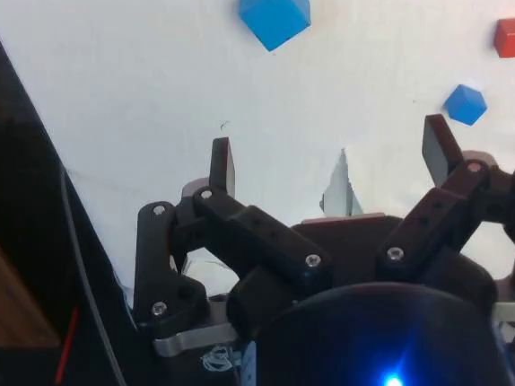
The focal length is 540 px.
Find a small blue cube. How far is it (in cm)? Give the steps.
Location: (465, 105)
Edge pixels: (452, 92), (479, 119)
Span in pixels = √((479 − 452)² + (119 − 92)²) = 38 px
Physical span ≈ 4.2 cm
Distance from the camera = focal length × physical span / span in pixels = 540 × 4.2 / 38 = 59.7 cm
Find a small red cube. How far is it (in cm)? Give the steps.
Location: (514, 37)
Edge pixels: (513, 18), (513, 57)
Span in pixels = 57 − 18 = 39 px
Physical span ≈ 3.8 cm
Distance from the camera = focal length × physical span / span in pixels = 540 × 3.8 / 39 = 52.6 cm
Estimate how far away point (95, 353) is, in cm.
123.1
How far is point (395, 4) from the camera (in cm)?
54.8
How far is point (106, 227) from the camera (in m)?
0.83
